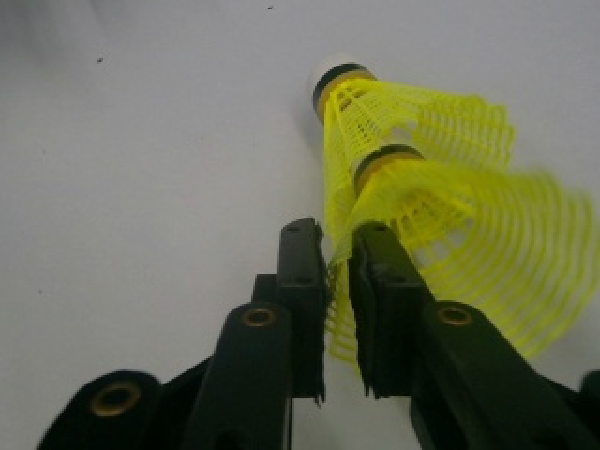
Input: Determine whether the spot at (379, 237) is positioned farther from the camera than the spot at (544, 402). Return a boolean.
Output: true
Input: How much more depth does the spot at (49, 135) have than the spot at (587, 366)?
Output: ~0.070 metres
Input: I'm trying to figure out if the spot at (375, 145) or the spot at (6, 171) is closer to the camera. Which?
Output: the spot at (375, 145)
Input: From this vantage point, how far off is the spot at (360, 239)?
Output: ~0.093 metres
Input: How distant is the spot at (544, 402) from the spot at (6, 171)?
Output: ~0.228 metres
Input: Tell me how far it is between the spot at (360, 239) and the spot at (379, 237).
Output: ~0.004 metres
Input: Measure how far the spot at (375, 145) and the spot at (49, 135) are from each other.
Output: ~0.169 metres
